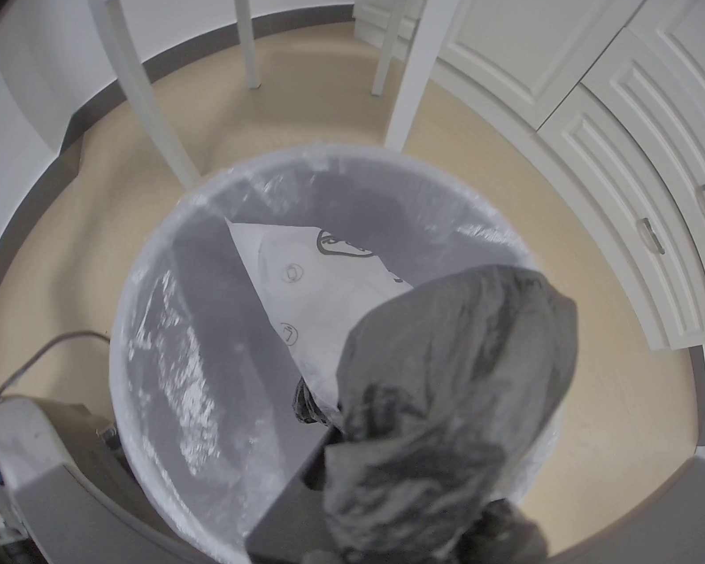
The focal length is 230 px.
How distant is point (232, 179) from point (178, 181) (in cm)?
42.3

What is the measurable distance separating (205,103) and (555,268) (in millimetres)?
947

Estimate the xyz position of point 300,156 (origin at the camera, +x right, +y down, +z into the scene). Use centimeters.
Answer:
(-2.8, -6.4, 10.9)

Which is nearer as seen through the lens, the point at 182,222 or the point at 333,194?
the point at 182,222

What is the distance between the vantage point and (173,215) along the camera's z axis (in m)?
0.092

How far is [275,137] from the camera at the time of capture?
422 millimetres

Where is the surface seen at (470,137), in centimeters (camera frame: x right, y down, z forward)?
(29.9, -38.1, 49.2)

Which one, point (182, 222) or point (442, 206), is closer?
point (182, 222)

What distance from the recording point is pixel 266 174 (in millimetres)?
107

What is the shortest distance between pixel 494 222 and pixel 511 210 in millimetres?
439

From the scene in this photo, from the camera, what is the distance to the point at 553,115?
0.356 m

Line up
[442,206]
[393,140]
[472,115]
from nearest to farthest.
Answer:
1. [442,206]
2. [393,140]
3. [472,115]

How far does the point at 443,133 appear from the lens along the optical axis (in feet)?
1.576

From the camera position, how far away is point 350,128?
44.8cm

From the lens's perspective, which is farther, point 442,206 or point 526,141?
point 526,141

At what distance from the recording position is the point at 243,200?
0.357 feet

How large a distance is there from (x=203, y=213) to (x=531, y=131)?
744mm

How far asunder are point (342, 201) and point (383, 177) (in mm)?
26

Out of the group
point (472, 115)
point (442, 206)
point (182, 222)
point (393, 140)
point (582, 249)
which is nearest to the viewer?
point (182, 222)

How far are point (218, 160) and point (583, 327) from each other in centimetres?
85.7

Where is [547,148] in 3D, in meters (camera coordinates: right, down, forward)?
(0.510, -0.361, 0.431)

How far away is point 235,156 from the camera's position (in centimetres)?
40.1

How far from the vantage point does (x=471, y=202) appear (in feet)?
0.363
